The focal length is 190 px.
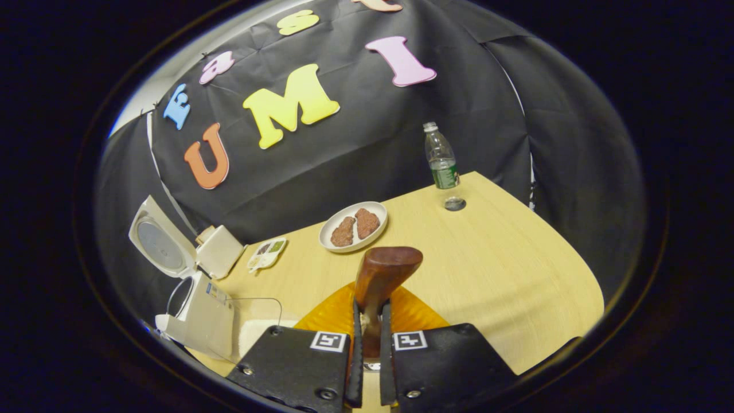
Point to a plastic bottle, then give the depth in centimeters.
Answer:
[440,158], 34.2 centimeters

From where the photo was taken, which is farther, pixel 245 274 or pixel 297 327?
pixel 245 274

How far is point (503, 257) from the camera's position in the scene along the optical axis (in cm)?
22.8

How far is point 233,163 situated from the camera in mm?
609

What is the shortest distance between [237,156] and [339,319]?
2.660ft

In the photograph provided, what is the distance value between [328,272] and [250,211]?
55.6 cm

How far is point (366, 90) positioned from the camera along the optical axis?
500 millimetres

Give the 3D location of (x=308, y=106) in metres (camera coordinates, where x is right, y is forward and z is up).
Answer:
(-0.211, 0.534, 0.418)

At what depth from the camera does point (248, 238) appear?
0.750 m

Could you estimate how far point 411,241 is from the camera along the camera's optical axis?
366 millimetres

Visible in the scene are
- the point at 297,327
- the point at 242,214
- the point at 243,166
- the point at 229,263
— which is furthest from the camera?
the point at 242,214

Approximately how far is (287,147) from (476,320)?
29.24 inches

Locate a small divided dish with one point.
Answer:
(266,253)

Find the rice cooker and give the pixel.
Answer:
[195,312]

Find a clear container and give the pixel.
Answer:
[255, 321]

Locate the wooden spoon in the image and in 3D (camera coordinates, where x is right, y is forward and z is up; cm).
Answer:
[381, 273], at (0.6, 7.6, -3.1)

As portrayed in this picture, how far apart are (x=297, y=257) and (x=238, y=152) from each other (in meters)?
0.555

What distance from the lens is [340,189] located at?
0.653 meters

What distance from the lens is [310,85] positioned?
498 millimetres

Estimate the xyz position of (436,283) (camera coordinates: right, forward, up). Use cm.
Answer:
(10.5, 25.2, -12.8)

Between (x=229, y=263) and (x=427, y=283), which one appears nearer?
(x=427, y=283)

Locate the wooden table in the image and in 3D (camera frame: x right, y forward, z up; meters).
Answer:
(504, 270), at (0.205, 0.208, -0.102)

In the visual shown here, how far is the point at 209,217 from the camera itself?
2.295ft
